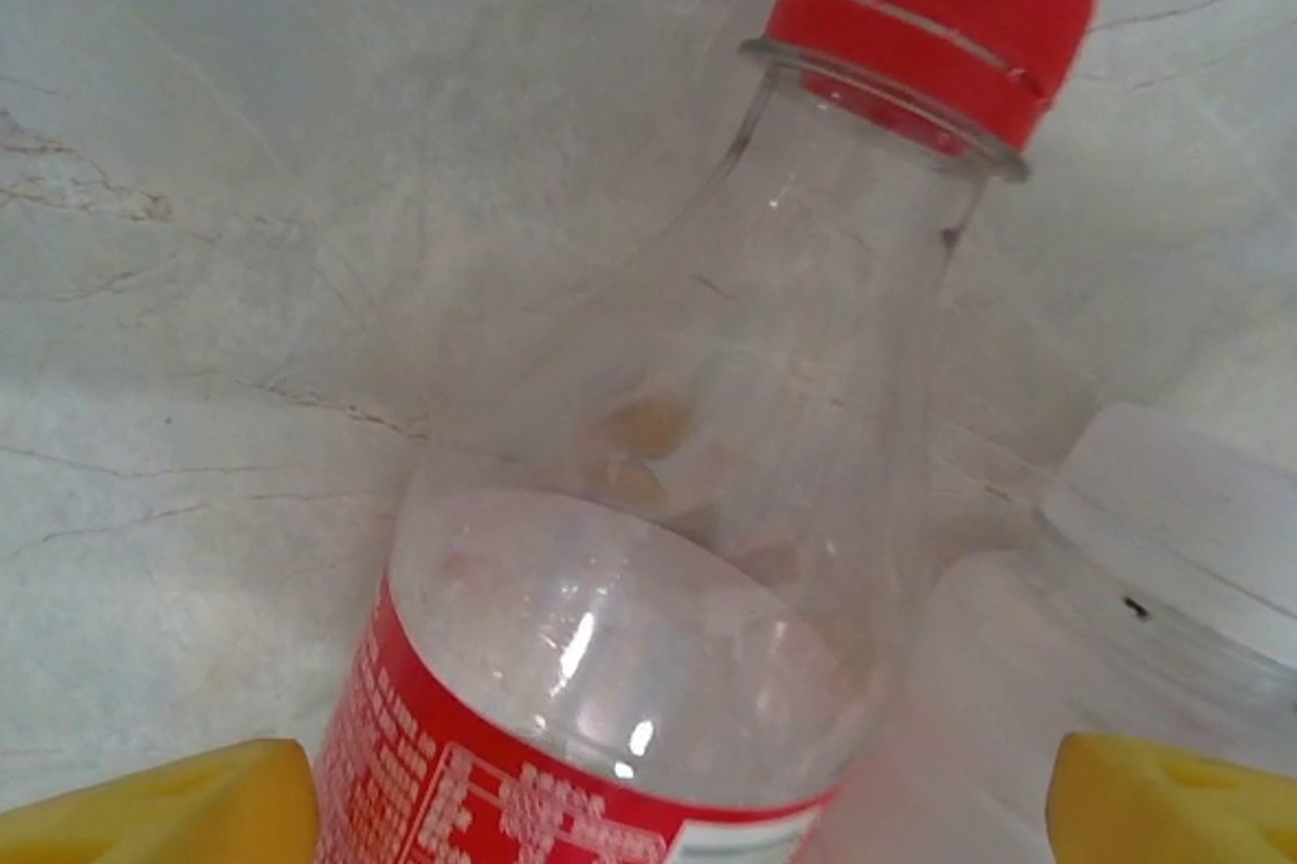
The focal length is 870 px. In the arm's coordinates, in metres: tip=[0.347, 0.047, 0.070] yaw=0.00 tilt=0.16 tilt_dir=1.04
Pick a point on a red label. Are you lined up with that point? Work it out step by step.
Red label: pixel (478, 860)
Where the gripper would land: (680, 784)
Error right in the image ≈ -0.021 m
Error up in the image ≈ -0.003 m
Image right, in the arm's axes = (cos(yaw), sin(yaw)) = (cos(0.00), sin(0.00)) = (1.000, 0.000)
Image up, in the arm's axes = (-sin(yaw), cos(yaw)) = (0.000, 1.000)
Move = error right · image right + error up · image up = -0.021 · (1.000, 0.000) + (-0.003) · (0.000, 1.000) = (-0.021, -0.003) m
Goal = tip + move = (0.347, 0.047) + (-0.021, -0.003) = (0.326, 0.044) m
Distance to move = √((-0.021)² + (-0.003)²) = 0.021 m
Lined up (within 0.02 m)? 0.021 ≥ 0.02, so no
